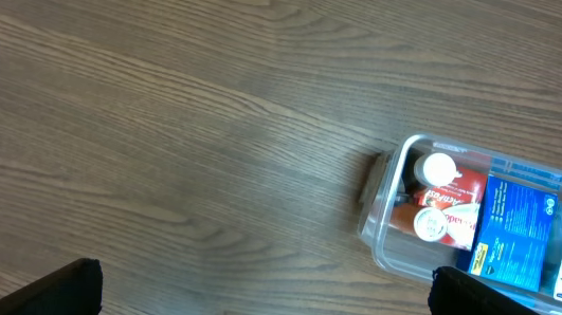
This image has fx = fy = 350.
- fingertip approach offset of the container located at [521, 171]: 22.5 cm.
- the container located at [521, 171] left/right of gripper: Right.
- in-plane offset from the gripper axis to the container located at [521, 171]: 25.3 cm right and 8.8 cm down.
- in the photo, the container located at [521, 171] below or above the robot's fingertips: Above.
